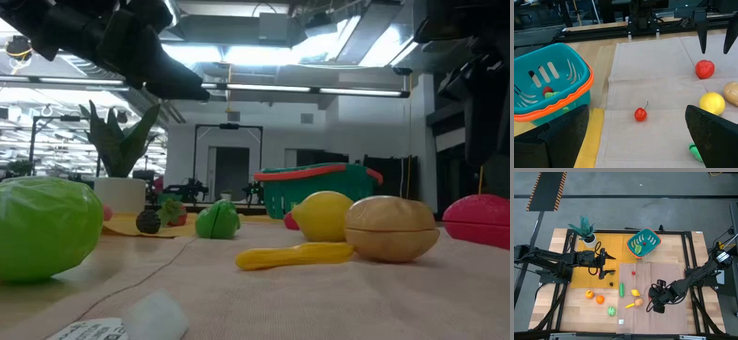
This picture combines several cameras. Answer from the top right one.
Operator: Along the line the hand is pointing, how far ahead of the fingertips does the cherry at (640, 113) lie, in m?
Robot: About 0.161 metres.
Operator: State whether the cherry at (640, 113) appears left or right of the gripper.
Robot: Right.
